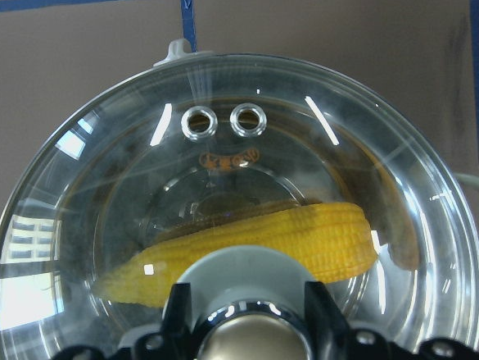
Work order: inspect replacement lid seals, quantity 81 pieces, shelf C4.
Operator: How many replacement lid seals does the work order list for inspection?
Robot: The work order lists 81 pieces.
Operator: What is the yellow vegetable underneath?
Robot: A clear, see-through lid
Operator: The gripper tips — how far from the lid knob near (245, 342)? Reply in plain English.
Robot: Measured from the fingertips, the lid knob near (245, 342) is 1.3 in away.
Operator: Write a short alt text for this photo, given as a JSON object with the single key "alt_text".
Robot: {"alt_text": "An ear of corn seen through a clear lid, with a gripper at the lid's knob"}
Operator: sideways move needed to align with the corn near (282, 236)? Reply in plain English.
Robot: The TCP must translate sideways to align with the corn near (282, 236), by 1.0 in right.
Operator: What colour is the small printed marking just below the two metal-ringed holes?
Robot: The small printed marking is orange.
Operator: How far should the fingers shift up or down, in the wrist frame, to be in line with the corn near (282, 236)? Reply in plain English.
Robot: Measured in the wrist cam image, the corn near (282, 236)'s vertical distance from the end effector's aim line is 0.3 in up.
